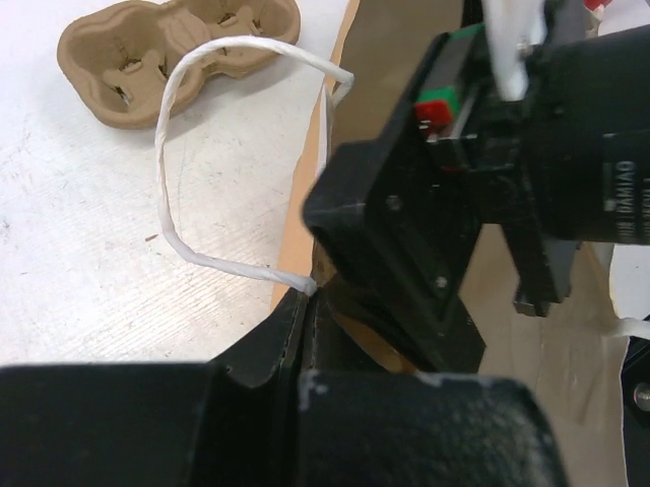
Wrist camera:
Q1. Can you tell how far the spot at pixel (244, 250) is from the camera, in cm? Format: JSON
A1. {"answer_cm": 39.1}

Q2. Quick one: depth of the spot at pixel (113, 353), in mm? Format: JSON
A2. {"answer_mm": 354}

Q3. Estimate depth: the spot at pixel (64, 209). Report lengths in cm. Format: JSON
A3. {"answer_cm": 36.6}

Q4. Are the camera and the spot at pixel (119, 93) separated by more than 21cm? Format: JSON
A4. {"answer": true}

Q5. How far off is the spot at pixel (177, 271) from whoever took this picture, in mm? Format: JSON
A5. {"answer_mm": 376}

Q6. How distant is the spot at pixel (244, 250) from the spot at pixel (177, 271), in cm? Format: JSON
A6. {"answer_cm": 6.5}

